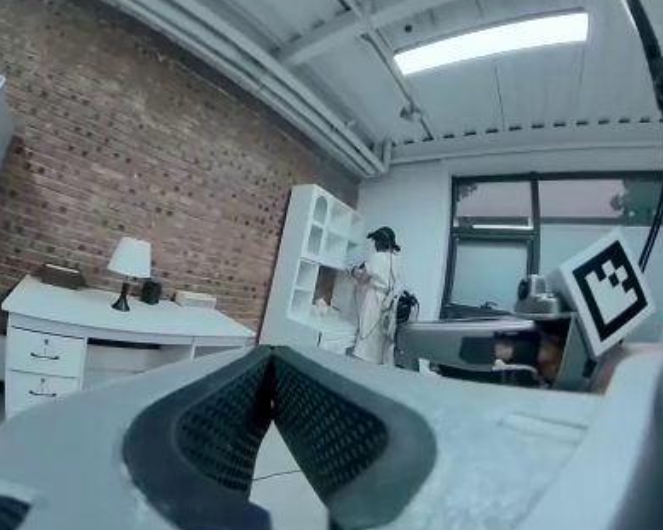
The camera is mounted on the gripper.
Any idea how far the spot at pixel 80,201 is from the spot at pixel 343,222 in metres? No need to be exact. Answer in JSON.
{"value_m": 2.3}
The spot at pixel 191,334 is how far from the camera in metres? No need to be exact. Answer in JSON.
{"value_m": 1.1}
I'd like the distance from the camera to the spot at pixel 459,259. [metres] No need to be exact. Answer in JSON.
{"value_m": 3.0}
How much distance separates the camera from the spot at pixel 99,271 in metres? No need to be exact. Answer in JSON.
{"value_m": 1.1}
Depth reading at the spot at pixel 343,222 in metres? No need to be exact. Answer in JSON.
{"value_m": 2.7}
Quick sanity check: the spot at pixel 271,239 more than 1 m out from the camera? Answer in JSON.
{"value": true}
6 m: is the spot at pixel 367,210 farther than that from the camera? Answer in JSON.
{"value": false}
